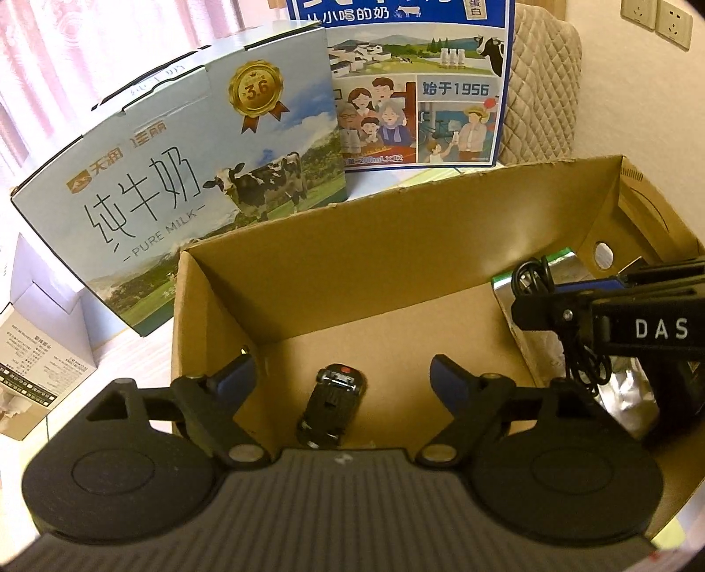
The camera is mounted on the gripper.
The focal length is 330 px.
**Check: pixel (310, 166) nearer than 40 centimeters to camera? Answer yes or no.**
Yes

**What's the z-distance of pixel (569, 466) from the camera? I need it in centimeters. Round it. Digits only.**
5

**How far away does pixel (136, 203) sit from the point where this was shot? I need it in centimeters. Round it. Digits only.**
21

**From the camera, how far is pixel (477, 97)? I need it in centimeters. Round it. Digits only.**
30

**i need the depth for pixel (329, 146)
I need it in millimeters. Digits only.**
298

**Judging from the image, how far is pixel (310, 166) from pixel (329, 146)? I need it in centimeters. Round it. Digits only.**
3

